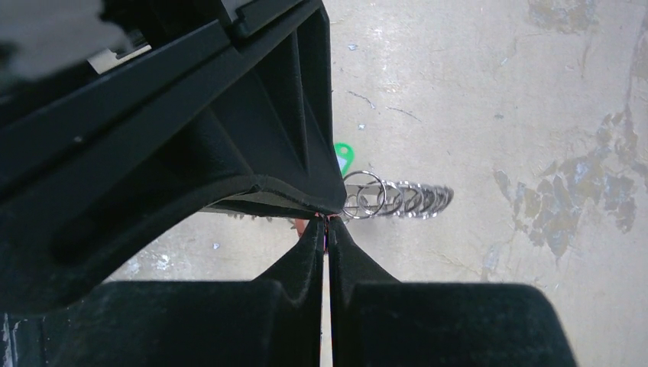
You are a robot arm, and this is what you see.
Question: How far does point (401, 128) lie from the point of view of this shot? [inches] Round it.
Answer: About 12 in.

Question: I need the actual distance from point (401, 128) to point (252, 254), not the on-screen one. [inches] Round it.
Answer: About 7 in.

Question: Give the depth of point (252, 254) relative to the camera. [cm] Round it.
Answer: About 29 cm.

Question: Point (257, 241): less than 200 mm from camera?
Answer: Nope.

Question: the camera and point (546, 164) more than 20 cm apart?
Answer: Yep.

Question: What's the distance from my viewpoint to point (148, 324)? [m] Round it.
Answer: About 0.03 m.

